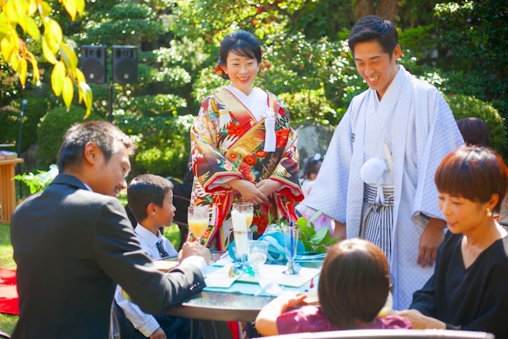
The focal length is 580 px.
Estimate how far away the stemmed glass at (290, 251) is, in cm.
231.1
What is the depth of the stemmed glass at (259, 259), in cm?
234.8
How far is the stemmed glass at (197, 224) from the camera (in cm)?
256.1
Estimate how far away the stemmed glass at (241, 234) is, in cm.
245.1
